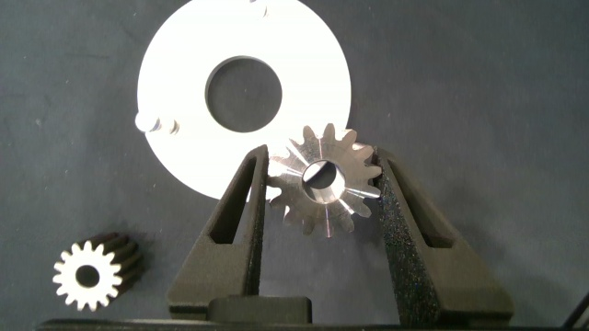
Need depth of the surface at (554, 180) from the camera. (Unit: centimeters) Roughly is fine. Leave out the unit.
20

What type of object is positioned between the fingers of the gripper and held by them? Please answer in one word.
Gear

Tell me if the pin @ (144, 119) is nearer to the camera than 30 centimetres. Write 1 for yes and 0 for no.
1

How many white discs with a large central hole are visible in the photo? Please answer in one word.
One

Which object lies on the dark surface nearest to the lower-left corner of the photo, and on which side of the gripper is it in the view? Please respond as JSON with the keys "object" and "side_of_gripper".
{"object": "small gear", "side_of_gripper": "left"}

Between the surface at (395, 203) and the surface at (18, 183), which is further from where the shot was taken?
surface at (18, 183)

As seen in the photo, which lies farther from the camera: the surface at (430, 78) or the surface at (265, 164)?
surface at (430, 78)

